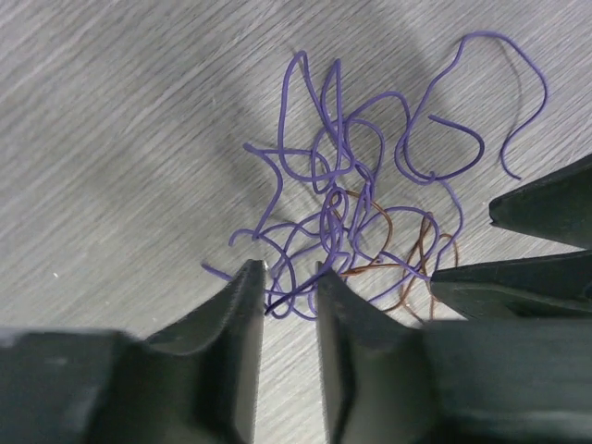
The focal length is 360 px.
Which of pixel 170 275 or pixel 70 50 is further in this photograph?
pixel 170 275

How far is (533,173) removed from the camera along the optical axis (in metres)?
0.215

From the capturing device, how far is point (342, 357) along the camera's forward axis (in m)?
0.068

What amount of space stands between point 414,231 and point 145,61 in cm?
15.8

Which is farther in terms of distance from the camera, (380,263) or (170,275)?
(380,263)

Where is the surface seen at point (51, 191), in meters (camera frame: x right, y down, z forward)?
(-0.103, -0.014, 0.151)

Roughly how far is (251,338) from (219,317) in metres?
0.019

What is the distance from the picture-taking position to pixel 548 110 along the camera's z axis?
8.00 inches

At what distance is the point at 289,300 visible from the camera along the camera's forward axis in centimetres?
20.0

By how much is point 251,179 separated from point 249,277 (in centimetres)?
6.6

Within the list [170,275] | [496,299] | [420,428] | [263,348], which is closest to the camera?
[420,428]

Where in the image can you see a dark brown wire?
[375, 266]

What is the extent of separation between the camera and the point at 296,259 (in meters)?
0.192

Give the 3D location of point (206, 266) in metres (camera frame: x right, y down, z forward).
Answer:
(-0.045, 0.021, 0.180)

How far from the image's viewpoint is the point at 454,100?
0.610ft

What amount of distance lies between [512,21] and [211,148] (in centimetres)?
16.2

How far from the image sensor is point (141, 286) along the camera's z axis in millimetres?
175

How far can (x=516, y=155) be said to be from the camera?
0.208 meters
